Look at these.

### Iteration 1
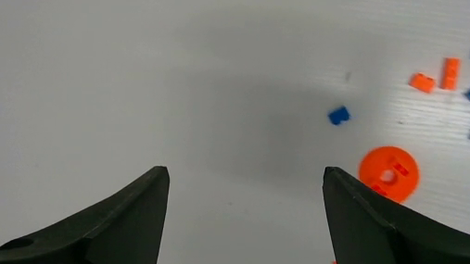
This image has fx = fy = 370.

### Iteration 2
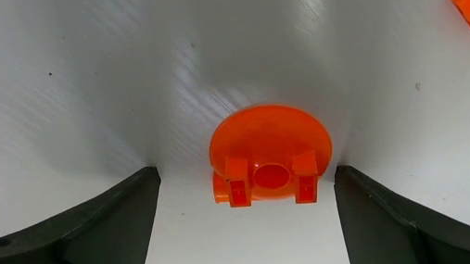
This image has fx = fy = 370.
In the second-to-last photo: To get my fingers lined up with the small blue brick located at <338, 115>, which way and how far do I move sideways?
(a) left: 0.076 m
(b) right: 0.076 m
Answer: b
